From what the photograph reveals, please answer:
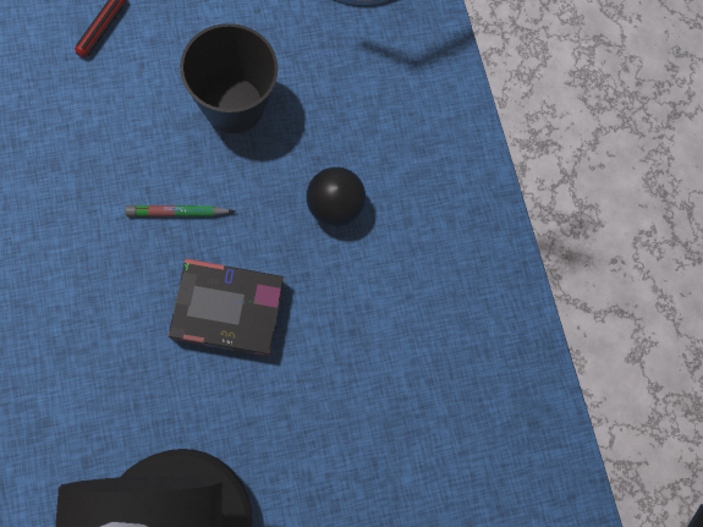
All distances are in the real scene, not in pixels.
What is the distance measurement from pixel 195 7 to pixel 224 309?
1.065 ft

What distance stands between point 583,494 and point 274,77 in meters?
0.479

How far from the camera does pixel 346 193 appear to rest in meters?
0.611

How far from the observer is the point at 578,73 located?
166.8cm

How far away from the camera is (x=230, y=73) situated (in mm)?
671

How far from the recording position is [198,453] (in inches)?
22.55

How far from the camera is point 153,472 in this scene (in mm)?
559

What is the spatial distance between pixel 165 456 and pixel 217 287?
0.151m

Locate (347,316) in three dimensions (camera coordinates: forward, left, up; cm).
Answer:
(64.3, 0.4, -5.0)

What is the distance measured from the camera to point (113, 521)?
36.0 cm

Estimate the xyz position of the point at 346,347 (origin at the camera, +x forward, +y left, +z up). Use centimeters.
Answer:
(63.6, 0.5, -8.0)

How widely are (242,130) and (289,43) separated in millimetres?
112

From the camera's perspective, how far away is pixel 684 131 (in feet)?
5.470

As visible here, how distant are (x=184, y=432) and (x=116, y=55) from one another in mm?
379

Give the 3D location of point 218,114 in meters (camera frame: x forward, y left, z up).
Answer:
(0.604, 0.120, 0.135)

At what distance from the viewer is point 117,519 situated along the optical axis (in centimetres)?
36.0

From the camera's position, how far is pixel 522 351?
0.656 metres
